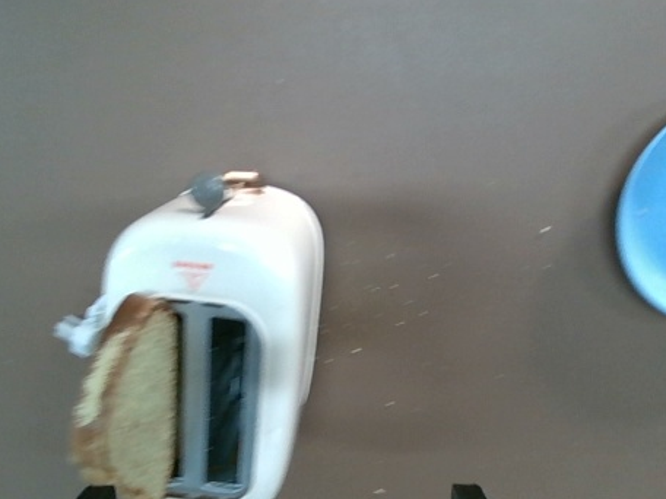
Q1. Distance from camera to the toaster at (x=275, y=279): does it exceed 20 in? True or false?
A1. false

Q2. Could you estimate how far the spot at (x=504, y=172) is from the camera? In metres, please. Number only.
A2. 0.486

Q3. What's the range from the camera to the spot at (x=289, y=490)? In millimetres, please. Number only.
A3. 567

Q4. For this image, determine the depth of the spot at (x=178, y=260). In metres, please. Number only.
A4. 0.341

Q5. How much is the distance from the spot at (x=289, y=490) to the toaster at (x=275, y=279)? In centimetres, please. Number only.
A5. 32.1

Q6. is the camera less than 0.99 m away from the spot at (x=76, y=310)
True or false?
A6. true

